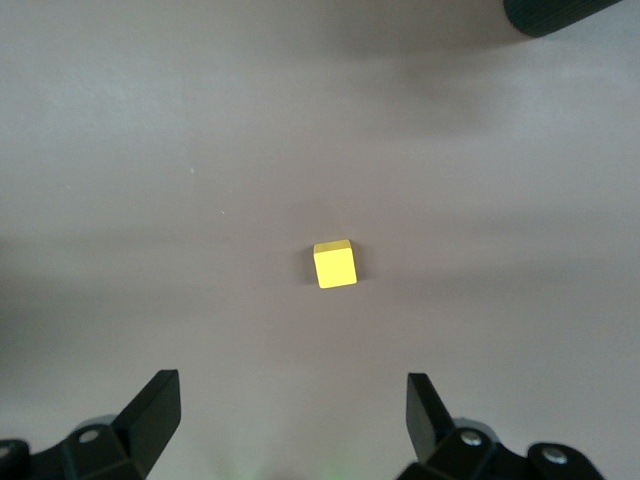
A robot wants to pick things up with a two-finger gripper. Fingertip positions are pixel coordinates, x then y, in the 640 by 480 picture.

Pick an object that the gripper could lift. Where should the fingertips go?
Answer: [[309, 265], [360, 256]]

